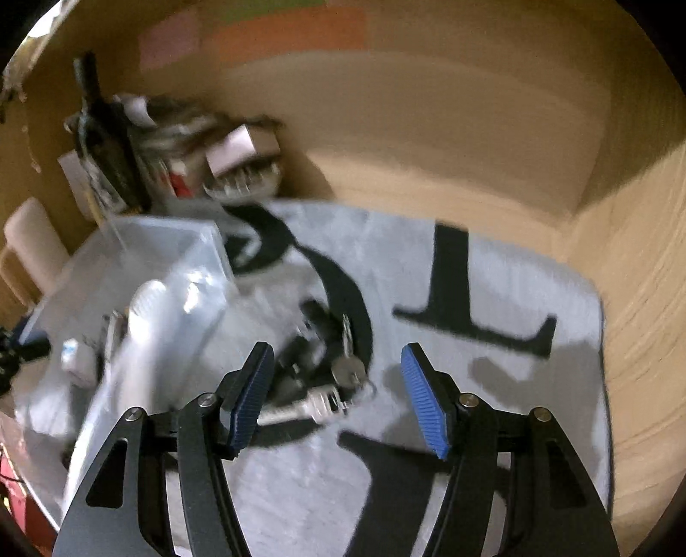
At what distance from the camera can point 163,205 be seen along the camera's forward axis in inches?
11.62

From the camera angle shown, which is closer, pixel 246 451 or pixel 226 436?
pixel 226 436

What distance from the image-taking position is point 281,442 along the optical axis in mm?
152

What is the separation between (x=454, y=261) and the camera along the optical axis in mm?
258

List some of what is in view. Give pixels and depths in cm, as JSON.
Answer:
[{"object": "bin", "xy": [142, 266], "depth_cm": 24.3}]

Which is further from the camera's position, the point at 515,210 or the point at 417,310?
the point at 515,210

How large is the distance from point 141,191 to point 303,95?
244mm

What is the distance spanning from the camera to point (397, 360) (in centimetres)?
19.4

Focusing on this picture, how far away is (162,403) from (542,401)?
0.308 metres

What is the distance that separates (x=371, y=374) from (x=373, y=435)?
0.046 metres

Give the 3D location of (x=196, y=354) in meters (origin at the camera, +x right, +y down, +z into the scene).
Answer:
(-0.115, 0.057, 0.191)

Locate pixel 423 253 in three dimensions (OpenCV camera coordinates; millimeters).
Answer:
(92, -33, 266)

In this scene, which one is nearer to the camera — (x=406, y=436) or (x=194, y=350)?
(x=406, y=436)

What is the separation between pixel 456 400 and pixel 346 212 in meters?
0.272

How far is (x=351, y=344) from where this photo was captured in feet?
0.662

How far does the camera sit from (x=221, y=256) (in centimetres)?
20.0

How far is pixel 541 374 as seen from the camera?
0.173m

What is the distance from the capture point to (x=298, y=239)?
0.281m
